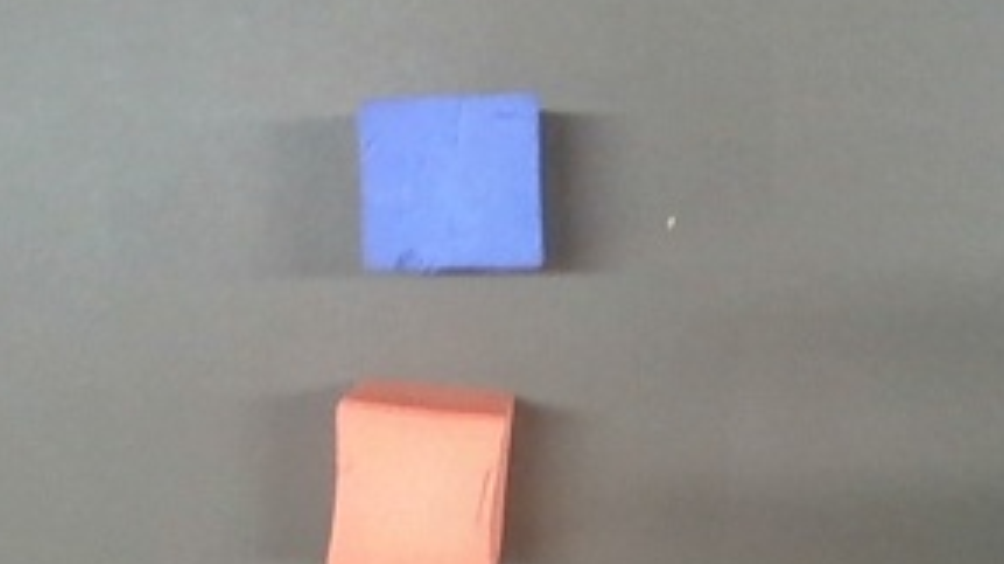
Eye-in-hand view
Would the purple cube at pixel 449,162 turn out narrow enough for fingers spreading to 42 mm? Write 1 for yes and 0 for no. 0
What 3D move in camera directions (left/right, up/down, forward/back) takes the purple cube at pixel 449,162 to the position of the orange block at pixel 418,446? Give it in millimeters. left by 12, down by 98 and forward by 15
